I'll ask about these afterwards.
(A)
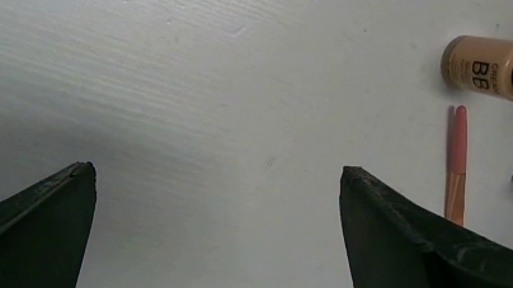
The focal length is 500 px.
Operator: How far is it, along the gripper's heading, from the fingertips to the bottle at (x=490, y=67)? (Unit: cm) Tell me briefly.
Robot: It's 13.4 cm.
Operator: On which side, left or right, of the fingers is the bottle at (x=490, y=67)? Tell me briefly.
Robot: Going by the photo, right.
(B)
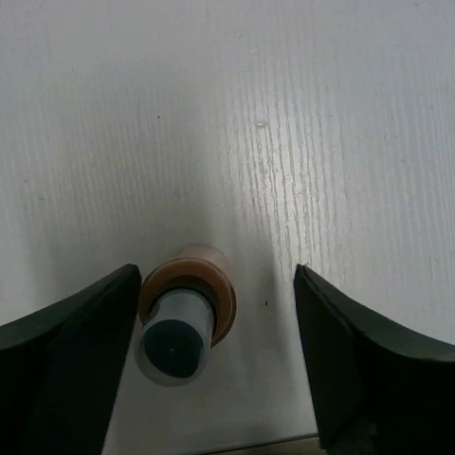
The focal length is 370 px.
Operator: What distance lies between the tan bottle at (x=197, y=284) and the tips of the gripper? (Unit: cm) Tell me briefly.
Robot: 2.3 cm.
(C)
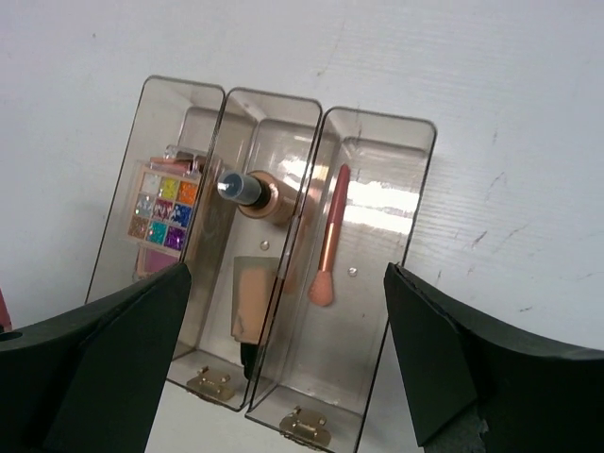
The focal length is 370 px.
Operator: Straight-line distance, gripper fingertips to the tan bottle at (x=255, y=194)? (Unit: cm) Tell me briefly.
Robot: roughly 11.4 cm
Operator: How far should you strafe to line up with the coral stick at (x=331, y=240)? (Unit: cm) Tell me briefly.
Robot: Around 3.0 cm right.
